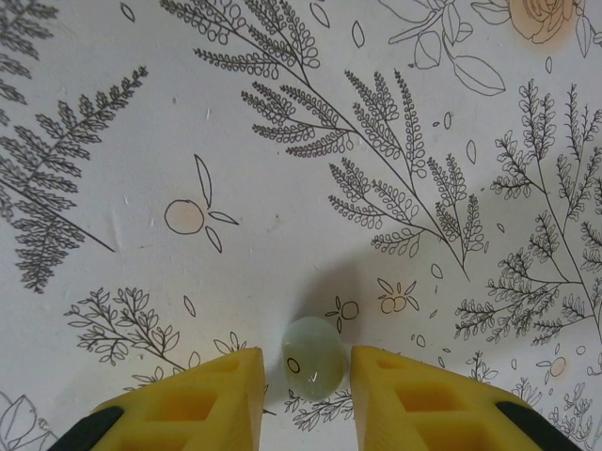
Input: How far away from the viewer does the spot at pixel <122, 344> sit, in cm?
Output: Its depth is about 8cm.
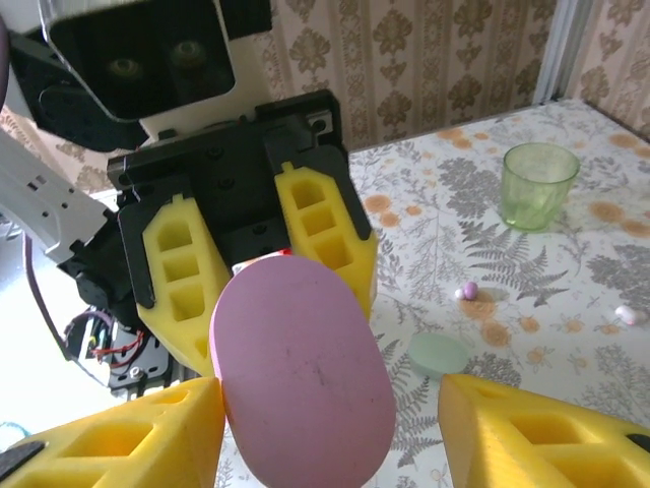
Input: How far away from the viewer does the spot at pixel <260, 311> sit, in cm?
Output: Its depth is about 10cm.
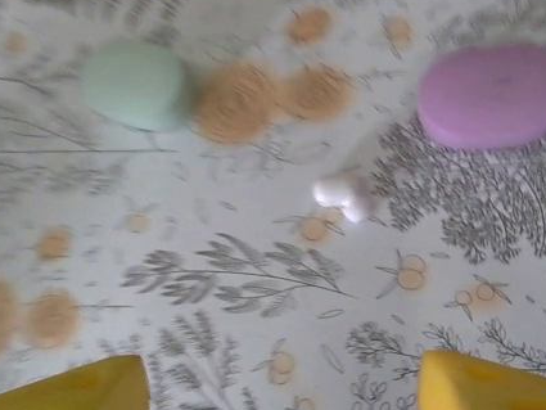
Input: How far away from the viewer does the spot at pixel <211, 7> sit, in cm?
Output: Its depth is about 27cm.
